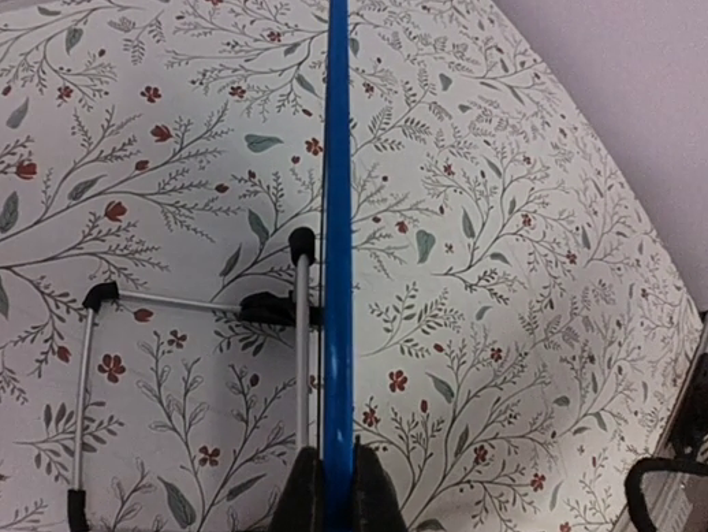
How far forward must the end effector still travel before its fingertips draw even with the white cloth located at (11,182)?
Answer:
19.1cm.
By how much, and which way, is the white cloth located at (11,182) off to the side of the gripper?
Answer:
Left by 22.3cm.
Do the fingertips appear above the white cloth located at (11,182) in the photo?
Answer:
No.
